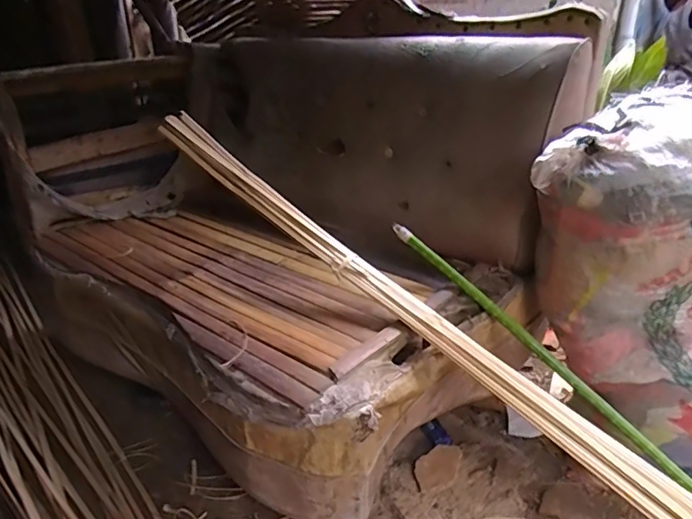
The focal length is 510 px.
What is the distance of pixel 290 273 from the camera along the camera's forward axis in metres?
1.07

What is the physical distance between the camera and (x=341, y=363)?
0.73m

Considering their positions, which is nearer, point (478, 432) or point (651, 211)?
point (651, 211)

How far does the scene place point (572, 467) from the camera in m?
1.01

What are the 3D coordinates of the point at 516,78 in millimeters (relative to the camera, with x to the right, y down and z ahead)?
(307, -326, 952)

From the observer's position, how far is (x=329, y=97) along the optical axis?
1227mm

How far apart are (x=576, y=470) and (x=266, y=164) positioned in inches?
39.53

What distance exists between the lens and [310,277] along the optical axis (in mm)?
1048

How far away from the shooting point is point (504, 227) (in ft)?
3.33

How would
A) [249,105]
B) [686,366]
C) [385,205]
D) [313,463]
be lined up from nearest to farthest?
[313,463], [686,366], [385,205], [249,105]

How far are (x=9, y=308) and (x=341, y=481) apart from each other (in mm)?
1323

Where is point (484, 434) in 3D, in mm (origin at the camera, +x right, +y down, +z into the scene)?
(298, 380, 1088)

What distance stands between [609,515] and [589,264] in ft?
1.51

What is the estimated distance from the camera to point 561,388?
119.3cm

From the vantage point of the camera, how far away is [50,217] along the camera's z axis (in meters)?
1.22

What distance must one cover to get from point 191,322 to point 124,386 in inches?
18.09

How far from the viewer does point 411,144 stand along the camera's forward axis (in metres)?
1.11

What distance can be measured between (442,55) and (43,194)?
966 millimetres

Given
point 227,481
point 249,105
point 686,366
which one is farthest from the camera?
point 249,105

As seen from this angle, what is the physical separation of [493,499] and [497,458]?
0.12m

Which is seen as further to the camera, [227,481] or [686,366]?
[227,481]

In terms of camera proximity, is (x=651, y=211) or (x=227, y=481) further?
(x=227, y=481)

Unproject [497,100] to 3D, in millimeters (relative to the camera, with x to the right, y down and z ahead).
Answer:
(279, -290, 966)
